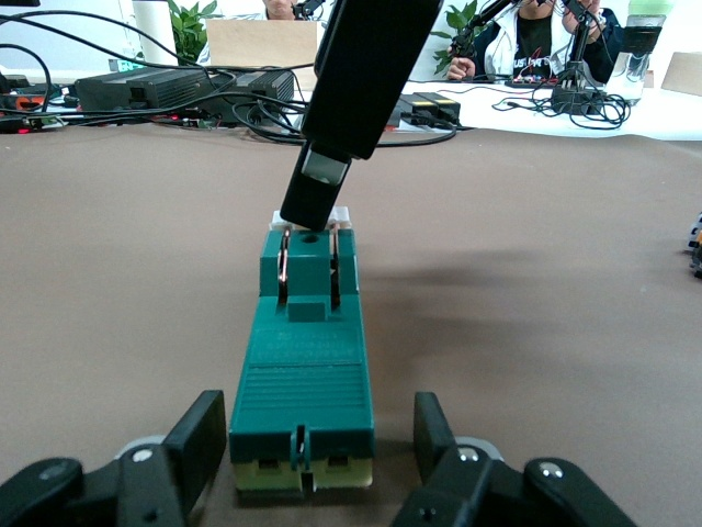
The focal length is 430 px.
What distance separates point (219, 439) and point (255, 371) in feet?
0.10

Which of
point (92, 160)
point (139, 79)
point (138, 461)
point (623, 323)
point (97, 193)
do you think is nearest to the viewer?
point (138, 461)

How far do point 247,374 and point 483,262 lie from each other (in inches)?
7.17

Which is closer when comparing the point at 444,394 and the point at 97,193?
the point at 444,394

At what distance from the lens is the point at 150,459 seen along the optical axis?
10.8cm

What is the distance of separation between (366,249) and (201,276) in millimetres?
107

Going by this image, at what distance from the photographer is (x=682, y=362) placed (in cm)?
19.5

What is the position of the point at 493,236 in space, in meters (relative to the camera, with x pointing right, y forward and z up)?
(0.101, 0.309, 0.023)

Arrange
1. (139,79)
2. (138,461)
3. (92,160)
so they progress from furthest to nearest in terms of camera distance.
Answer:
1. (139,79)
2. (92,160)
3. (138,461)

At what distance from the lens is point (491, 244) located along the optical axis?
0.977ft

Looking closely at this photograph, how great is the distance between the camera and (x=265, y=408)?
0.432 feet

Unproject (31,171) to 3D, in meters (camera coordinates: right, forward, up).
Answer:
(-0.321, 0.419, 0.096)

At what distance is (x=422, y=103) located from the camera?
0.69m

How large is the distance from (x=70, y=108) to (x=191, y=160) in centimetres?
47.7

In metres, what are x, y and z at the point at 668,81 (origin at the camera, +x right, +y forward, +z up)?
(0.878, 1.177, 0.520)

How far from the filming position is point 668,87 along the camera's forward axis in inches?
46.32

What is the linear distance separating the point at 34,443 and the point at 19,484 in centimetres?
6.8

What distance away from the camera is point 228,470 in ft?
0.48

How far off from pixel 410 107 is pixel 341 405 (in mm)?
637

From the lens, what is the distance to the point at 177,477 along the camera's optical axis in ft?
0.37

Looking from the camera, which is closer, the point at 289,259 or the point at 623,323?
the point at 289,259

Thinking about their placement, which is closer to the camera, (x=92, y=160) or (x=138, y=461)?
(x=138, y=461)

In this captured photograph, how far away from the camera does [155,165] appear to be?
444mm
